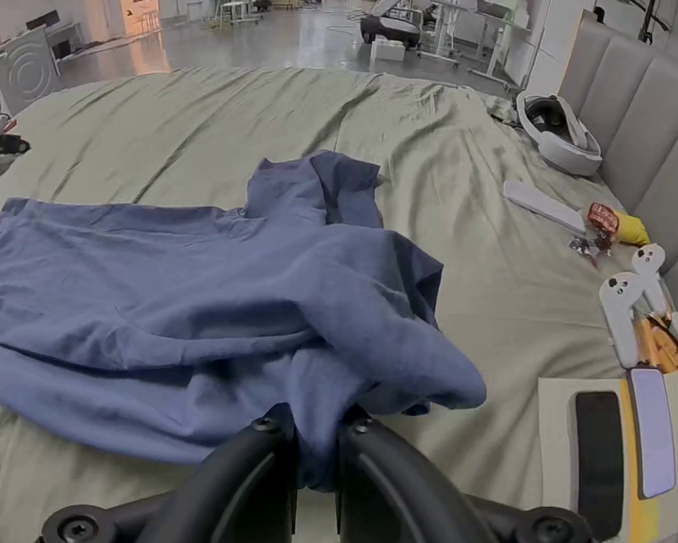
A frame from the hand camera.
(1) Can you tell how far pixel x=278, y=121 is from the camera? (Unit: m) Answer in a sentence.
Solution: The distance from the camera to pixel x=278, y=121 is 0.517 metres.
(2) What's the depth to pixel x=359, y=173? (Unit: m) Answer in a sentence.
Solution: The distance from the camera to pixel x=359, y=173 is 0.391 metres.
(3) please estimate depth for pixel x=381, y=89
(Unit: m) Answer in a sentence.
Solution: From the lens, pixel x=381, y=89 is about 0.676 metres away.
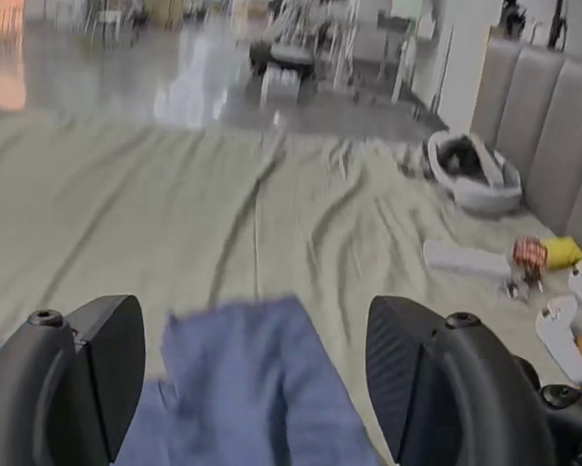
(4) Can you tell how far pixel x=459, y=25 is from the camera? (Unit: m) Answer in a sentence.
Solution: The distance from the camera to pixel x=459, y=25 is 2.816 metres.
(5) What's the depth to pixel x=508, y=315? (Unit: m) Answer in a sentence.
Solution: The distance from the camera to pixel x=508, y=315 is 0.525 metres.
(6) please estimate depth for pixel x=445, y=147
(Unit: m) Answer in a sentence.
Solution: From the lens, pixel x=445, y=147 is about 0.912 metres away.
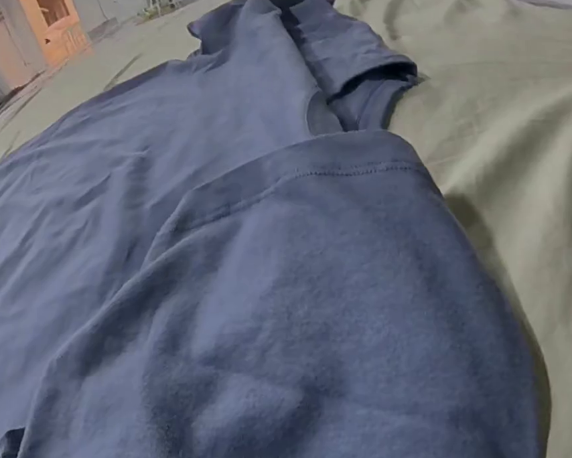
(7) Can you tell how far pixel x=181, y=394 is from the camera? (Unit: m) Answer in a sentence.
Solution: The distance from the camera to pixel x=181, y=394 is 0.129 metres.
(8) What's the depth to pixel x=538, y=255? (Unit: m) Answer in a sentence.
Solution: The distance from the camera to pixel x=538, y=255 is 0.127 metres.
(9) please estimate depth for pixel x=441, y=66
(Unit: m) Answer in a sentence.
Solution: From the lens, pixel x=441, y=66 is about 0.258 metres away.
